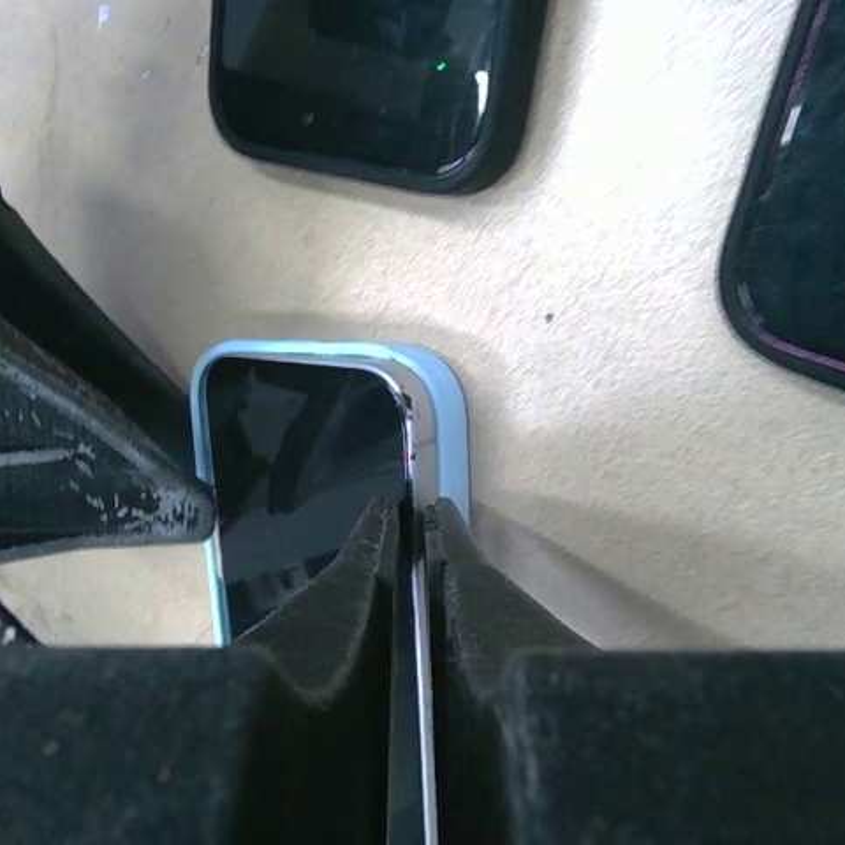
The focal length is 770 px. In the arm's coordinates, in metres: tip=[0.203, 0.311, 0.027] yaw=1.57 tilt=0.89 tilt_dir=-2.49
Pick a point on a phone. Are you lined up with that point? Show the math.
Phone: at (367, 88)
Spot straight below the gripper: (465, 490)
Error right in the image ≈ -0.014 m
Error up in the image ≈ 0.079 m
Image right, in the arm's axes = (cos(yaw), sin(yaw)) = (cos(1.57), sin(1.57)) = (0.001, 1.000)
Image up, in the arm's axes = (-sin(yaw), cos(yaw)) = (-1.000, 0.001)
Move = error right × image right + error up × image up = -0.014 × (0.001, 1.000) + 0.079 × (-1.000, 0.001) = (-0.079, -0.014) m
New position = tip + move = (0.203, 0.311) + (-0.079, -0.014) = (0.124, 0.297) m
Distance to move = √((-0.079)² + (-0.014)²) = 0.080 m
Lined up (within 0.02 m)? 0.080 ≥ 0.02, so no
